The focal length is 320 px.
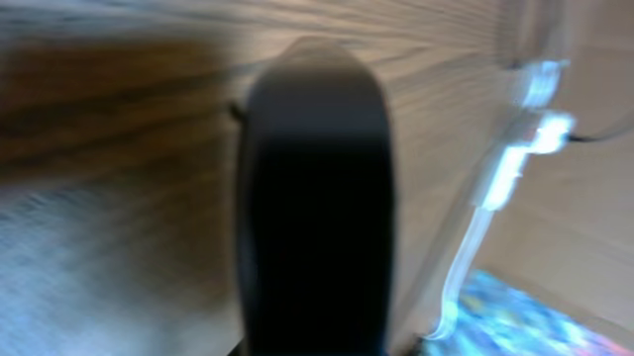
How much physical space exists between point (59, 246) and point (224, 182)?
50 millimetres

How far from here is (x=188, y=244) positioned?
11.5 centimetres

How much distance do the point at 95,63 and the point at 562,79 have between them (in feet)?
2.587

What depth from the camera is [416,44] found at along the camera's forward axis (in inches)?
6.92

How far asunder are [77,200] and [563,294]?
0.995 meters

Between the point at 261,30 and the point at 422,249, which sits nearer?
the point at 261,30

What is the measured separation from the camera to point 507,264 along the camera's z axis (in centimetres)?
83.6

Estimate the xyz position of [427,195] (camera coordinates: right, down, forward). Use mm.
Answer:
(99, 15, 290)

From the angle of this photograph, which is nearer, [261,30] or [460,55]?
[261,30]

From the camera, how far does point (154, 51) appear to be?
8.3 centimetres

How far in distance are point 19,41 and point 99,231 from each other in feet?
0.165

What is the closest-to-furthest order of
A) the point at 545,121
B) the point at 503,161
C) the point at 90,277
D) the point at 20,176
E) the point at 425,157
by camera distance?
1. the point at 20,176
2. the point at 90,277
3. the point at 425,157
4. the point at 545,121
5. the point at 503,161

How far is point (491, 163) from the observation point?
0.435 meters

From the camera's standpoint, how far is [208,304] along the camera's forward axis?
13.5cm

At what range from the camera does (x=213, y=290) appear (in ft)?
0.439

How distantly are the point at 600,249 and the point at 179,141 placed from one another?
922mm

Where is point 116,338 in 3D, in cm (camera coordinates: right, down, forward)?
(-6.9, 5.5, 10.8)

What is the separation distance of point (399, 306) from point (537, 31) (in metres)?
0.342

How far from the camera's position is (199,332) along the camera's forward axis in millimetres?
138

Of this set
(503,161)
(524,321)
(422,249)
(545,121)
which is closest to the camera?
(422,249)

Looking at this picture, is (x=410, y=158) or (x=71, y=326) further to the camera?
(x=410, y=158)

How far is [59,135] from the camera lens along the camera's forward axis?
0.075 metres

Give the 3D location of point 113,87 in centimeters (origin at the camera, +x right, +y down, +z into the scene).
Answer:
(-5.1, -2.3, 7.9)
